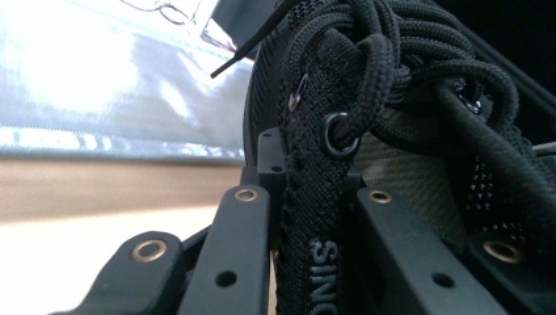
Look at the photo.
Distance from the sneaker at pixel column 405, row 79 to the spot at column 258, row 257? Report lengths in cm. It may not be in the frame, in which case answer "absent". 6.7
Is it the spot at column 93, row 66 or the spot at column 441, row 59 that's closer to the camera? spot at column 441, row 59
